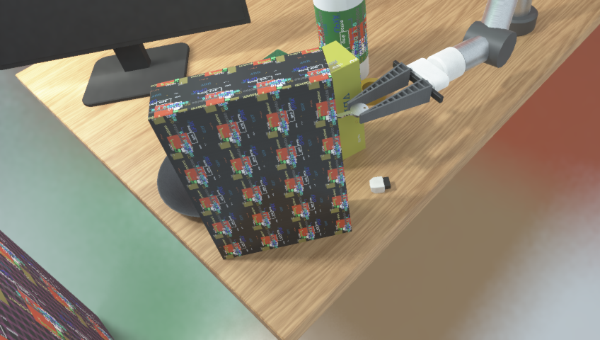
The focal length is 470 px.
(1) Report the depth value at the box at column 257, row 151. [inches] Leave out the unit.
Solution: 20.4
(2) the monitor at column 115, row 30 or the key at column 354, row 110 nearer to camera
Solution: key
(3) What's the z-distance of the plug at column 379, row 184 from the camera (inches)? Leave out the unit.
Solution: 27.3
